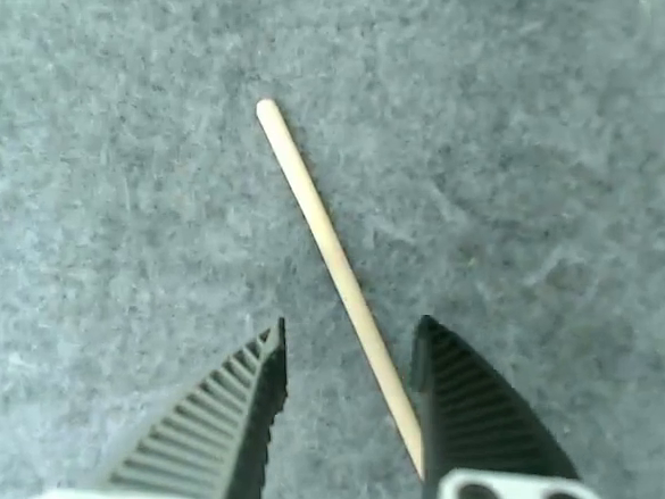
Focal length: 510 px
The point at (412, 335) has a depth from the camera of 14.3 centimetres.
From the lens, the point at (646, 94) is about 14.0 centimetres away.
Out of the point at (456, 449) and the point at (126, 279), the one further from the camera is the point at (126, 279).
